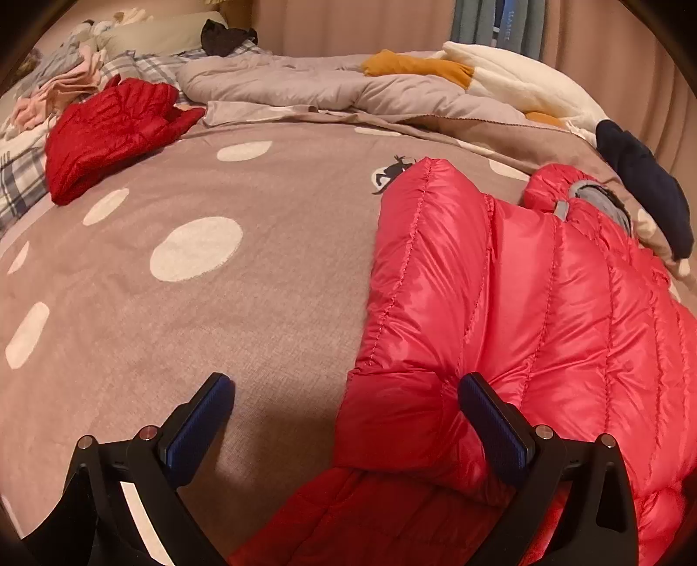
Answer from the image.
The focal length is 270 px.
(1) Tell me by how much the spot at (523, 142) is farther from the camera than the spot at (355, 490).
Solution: 185 mm.
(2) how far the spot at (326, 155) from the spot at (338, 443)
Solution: 257 mm.
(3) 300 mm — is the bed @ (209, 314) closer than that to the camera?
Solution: Yep.
